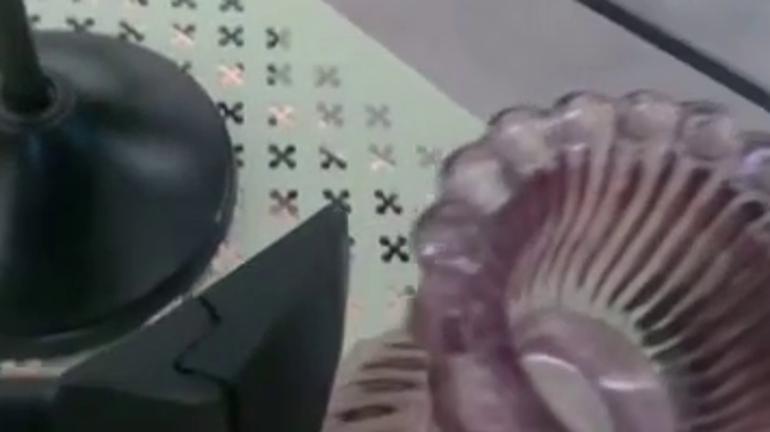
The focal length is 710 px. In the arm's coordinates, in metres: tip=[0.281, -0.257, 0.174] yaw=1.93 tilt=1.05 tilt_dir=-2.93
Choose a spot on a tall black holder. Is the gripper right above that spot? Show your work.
Tall black holder: at (29, 195)
Going straight down, the gripper lands at: (427, 327)
Offset right in the image ≈ -0.072 m
Offset up in the image ≈ 0.009 m
Image right, in the arm's axes = (cos(yaw), sin(yaw)) = (cos(1.93), sin(1.93)) = (-0.352, 0.936)
Image up, in the arm's axes = (-sin(yaw), cos(yaw)) = (-0.936, -0.352)
Move = offset right · image right + offset up · image up = -0.072 · (-0.352, 0.936) + 0.009 · (-0.936, -0.352) = (0.017, -0.071) m
Goal = tip + move = (0.281, -0.257) + (0.017, -0.071) = (0.298, -0.328) m
Distance to move = √(0.017² + (-0.071)²) = 0.073 m
Lined up (within 0.02 m)? 0.073 ≥ 0.02, so no
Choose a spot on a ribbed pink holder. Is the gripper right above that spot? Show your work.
Ribbed pink holder: at (656, 312)
Going straight down, the gripper lands at: (427, 327)
Offset right in the image ≈ 0.012 m
Offset up in the image ≈ -0.019 m, after correcting for the viewing angle (in raw pixels, the point is above the landing spot)
Image right, in the arm's axes = (cos(yaw), sin(yaw)) = (cos(1.93), sin(1.93)) = (-0.352, 0.936)
Image up, in the arm's axes = (-sin(yaw), cos(yaw)) = (-0.936, -0.352)
Move = offset right · image right + offset up · image up = 0.012 · (-0.352, 0.936) + (-0.019) · (-0.936, -0.352) = (0.014, 0.018) m
Goal = tip + move = (0.281, -0.257) + (0.014, 0.018) = (0.295, -0.239) m
Distance to move = √(0.014² + 0.018²) = 0.023 m
Lined up (within 0.02 m)? 0.023 ≥ 0.02, so no
